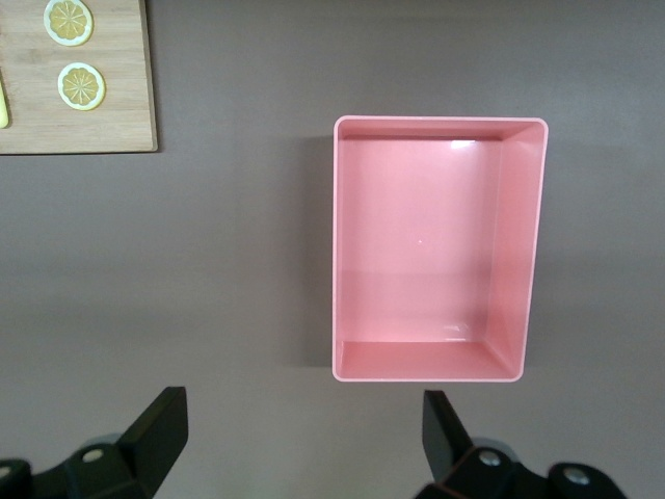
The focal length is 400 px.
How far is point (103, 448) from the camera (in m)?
0.110
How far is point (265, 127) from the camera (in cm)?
54.1
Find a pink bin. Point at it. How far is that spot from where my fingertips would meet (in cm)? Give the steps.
Where the fingertips would meet: pixel (308, 397), depth ≈ 16.4 cm
Pink bin: pixel (437, 194), depth ≈ 55.8 cm
Ahead = object depth − fingertip depth = 55.8 − 16.4 = 39.4 cm
Right of the fingertips ≈ 15.3 cm
Down from the fingertips ≈ -13.8 cm
Total distance = √(ahead² + right² + down²) = √(39.4² + 15.3² + (-13.8)²) = 44.5 cm
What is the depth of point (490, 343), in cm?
57.8
